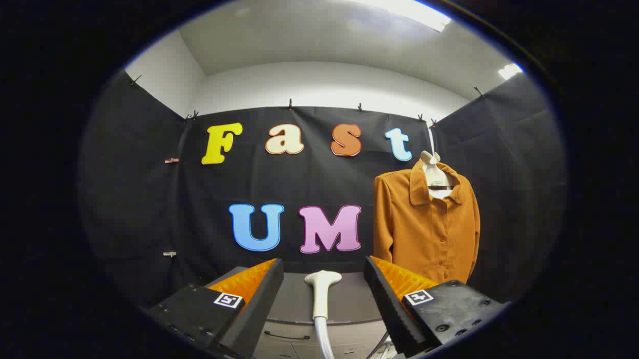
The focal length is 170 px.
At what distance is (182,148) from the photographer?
0.92m

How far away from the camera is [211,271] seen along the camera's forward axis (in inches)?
29.80

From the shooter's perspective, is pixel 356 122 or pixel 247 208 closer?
pixel 247 208

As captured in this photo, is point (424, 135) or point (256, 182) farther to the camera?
point (424, 135)

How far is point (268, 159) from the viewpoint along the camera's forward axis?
0.97m

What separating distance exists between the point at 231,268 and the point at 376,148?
1291mm

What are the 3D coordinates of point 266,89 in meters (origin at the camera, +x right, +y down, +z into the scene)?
(-0.435, -0.863, 1.160)

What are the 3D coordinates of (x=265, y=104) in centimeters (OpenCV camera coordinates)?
(-40.2, -65.0, 110.9)

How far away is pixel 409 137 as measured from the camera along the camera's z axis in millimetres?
1157

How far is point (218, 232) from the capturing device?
83.1cm

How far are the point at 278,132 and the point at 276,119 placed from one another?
0.13 metres

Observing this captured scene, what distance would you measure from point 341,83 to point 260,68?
0.82 metres

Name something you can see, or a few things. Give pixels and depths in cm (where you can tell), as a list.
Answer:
- light hose (327,346)
- grey table (350,300): 32.6 cm
- orange-brown buttoned shirt (428,228): 39.4 cm
- white hanger (436,174)

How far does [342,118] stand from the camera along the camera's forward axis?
3.654 feet

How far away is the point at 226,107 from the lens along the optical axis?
1.08 m

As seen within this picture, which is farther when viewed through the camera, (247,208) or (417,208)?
(247,208)

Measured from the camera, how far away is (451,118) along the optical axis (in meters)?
0.96

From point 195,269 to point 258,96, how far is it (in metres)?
1.53
